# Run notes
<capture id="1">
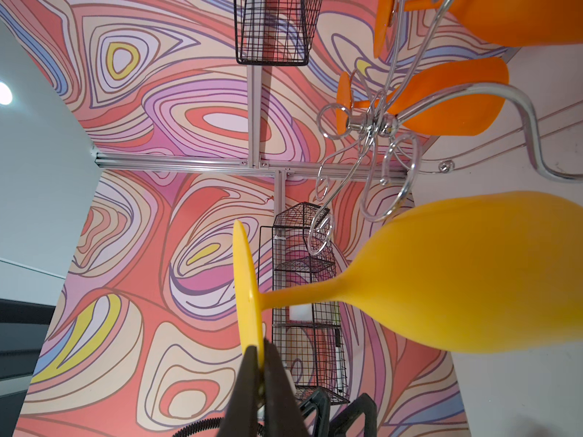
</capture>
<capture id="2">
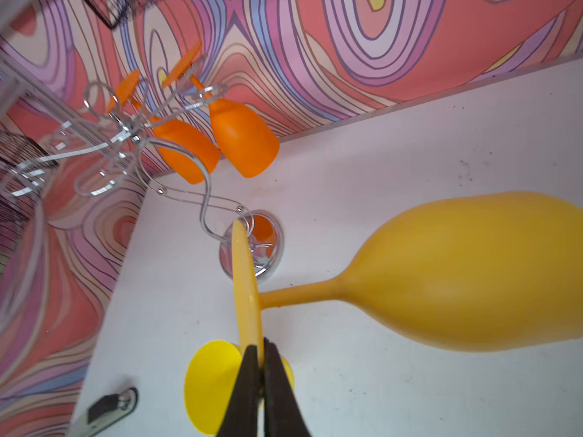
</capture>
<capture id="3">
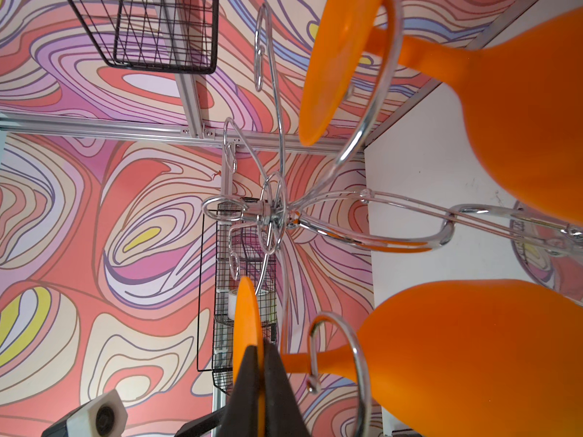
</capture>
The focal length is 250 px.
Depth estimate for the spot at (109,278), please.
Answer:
About 53.9 centimetres
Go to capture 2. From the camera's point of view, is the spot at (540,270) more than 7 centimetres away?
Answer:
Yes
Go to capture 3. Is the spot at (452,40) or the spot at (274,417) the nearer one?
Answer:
The spot at (274,417)
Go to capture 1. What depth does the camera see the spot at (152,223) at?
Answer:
About 66.1 centimetres
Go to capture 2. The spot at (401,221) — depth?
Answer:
About 13.9 centimetres
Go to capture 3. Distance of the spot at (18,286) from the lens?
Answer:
About 48.5 centimetres
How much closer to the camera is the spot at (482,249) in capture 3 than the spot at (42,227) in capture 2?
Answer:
13.0 centimetres
